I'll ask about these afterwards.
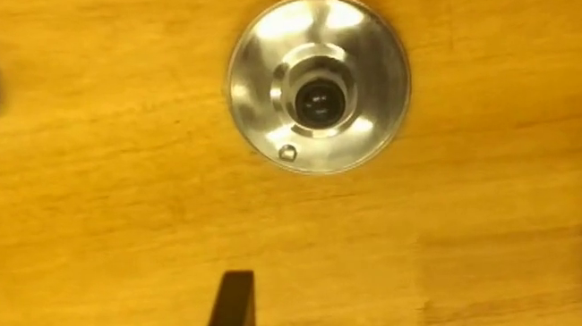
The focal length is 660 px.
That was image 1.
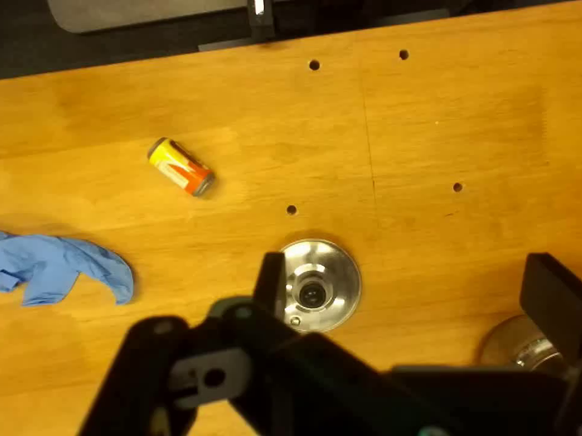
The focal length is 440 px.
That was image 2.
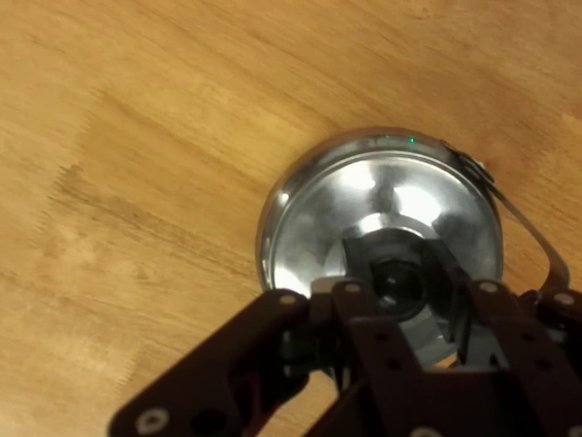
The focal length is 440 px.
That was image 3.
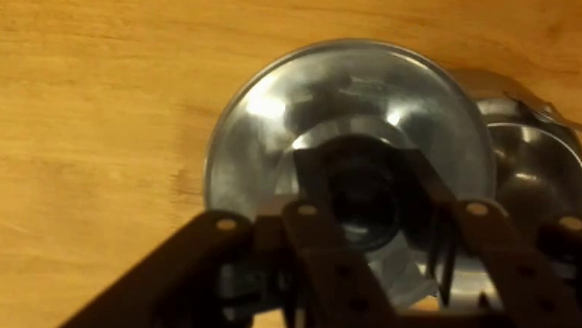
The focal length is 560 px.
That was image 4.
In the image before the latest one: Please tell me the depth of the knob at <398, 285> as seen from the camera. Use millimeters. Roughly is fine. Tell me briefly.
Depth: 154 mm.

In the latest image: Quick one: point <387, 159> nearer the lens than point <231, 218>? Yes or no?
no

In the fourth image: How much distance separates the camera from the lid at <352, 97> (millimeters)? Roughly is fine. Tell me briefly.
The camera is 173 mm from the lid at <352, 97>.

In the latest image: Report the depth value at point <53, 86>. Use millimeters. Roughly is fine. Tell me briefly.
That's 324 mm.

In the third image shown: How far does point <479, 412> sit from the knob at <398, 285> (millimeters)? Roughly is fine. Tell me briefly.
About 73 mm.

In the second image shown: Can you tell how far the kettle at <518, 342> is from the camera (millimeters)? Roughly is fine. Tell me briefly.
Roughly 395 mm.

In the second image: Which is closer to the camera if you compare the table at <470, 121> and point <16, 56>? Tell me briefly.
That would be the table at <470, 121>.

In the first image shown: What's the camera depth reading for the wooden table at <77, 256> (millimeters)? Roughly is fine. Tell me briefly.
I'd estimate 400 mm.

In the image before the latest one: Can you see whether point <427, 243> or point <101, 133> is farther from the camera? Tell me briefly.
My answer is point <101, 133>.

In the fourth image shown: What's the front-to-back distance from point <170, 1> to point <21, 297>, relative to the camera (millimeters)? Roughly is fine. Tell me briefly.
I'd say 94 mm.

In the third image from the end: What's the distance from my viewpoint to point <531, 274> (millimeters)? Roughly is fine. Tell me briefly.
Estimated at 150 mm.

